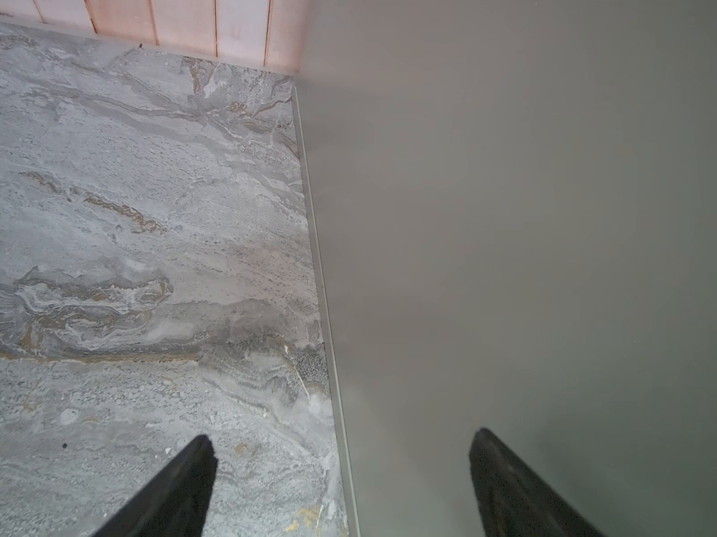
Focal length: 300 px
Of the spot at (193, 106) and the spot at (303, 30), the lower depth value goes to the spot at (193, 106).
Judging by eye, the spot at (103, 351) is 22.1 cm from the camera.
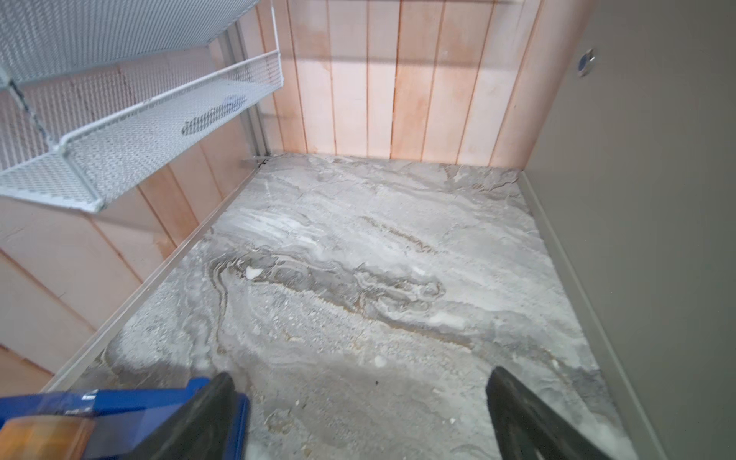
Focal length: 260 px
Of the spot at (516, 323) and the spot at (455, 444), the lower depth value goes to the spot at (455, 444).
Judging by eye, the spot at (618, 400) is 20.8 cm from the camera.
